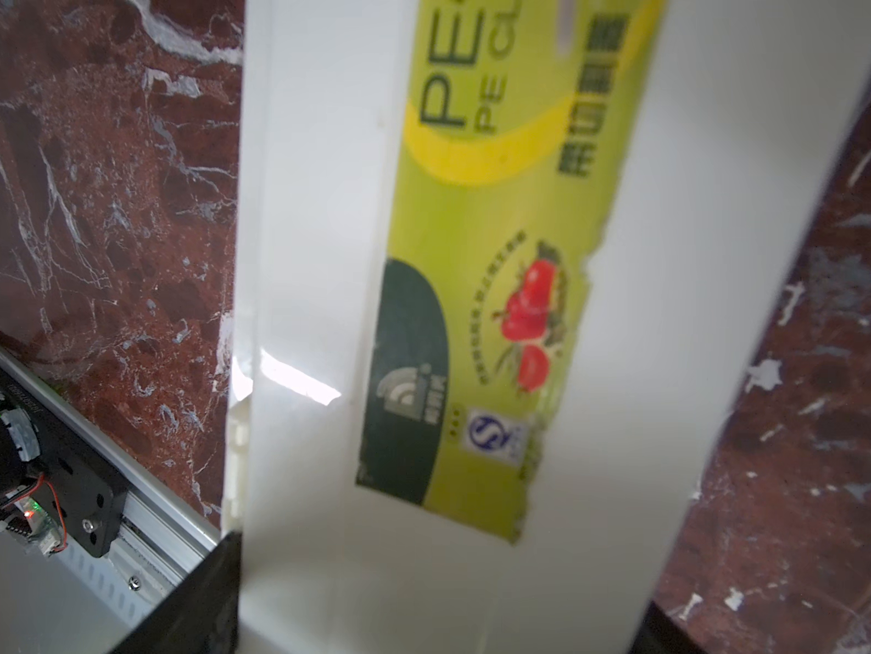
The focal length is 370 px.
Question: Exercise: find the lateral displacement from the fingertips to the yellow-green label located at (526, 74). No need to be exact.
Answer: Right 11 millimetres.

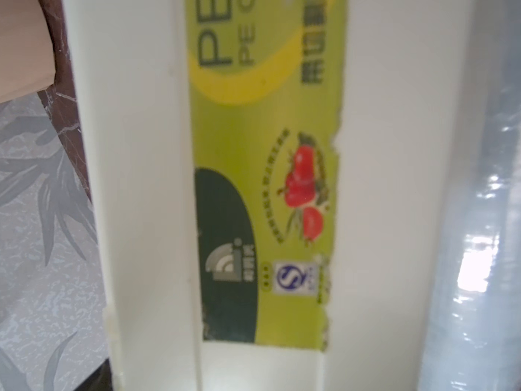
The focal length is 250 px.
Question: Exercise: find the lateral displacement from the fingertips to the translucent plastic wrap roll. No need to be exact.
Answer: Right 110 millimetres.

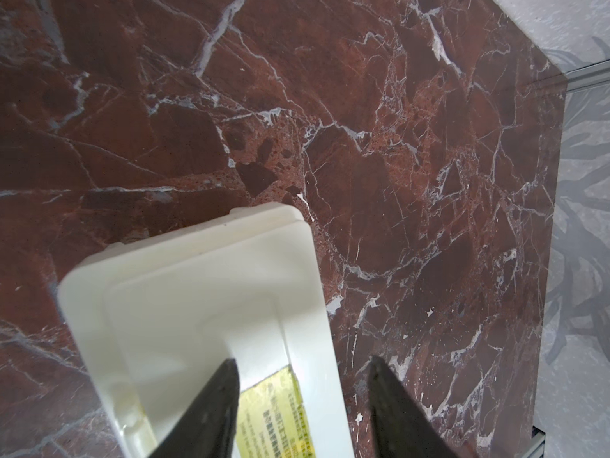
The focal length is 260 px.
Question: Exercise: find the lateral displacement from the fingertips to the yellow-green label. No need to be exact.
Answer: Left 13 millimetres.

